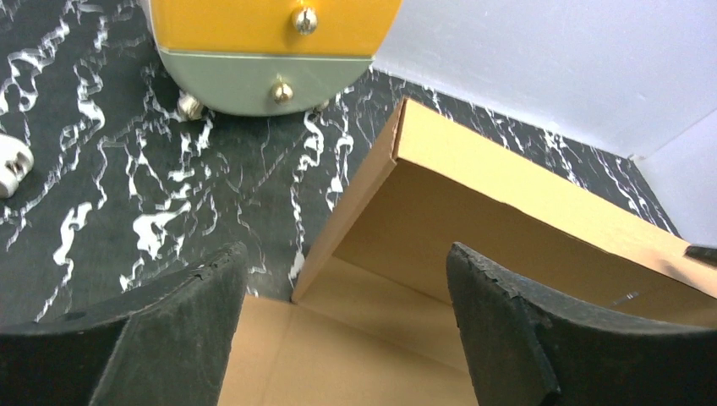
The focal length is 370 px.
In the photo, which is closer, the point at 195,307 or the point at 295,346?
the point at 195,307

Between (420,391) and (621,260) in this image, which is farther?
(420,391)

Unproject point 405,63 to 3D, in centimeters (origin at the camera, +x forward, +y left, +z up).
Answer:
(59.1, -8.7, 23.1)

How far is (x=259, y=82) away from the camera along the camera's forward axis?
0.348 meters

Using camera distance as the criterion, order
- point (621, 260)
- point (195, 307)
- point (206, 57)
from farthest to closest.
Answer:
1. point (206, 57)
2. point (621, 260)
3. point (195, 307)

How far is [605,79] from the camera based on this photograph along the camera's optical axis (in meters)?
0.636

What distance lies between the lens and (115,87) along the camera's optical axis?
0.360 meters

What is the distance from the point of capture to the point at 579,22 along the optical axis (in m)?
0.554

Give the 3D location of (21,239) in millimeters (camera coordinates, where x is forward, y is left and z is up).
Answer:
(257, 235, -24)

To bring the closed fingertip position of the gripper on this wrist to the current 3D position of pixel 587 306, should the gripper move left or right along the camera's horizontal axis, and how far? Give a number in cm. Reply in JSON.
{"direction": "right", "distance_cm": 5.8}

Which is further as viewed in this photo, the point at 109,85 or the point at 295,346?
the point at 109,85

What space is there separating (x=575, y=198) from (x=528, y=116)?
1.715 ft

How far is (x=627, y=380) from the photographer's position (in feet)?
0.178

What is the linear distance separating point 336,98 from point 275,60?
0.535 ft

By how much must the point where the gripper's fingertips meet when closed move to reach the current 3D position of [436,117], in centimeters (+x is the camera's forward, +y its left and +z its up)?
(6.7, -5.3, 7.0)

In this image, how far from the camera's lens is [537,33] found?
56.6 centimetres

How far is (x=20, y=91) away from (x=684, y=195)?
3.377 ft

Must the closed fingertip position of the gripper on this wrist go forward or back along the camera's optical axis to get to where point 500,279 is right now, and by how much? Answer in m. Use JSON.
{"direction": "back", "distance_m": 0.048}

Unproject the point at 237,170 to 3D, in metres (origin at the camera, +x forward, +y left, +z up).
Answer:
(0.363, 0.114, 0.036)

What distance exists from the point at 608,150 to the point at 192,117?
0.794 meters

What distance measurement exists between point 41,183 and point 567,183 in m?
0.384

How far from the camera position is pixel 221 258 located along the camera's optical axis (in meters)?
0.122

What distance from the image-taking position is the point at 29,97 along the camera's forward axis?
31.8 centimetres

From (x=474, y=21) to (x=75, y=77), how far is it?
0.517 metres

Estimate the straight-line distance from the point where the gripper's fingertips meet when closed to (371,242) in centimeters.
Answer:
16.9

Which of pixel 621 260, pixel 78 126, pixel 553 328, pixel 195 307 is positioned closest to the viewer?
pixel 553 328

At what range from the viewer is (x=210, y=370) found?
0.111 meters
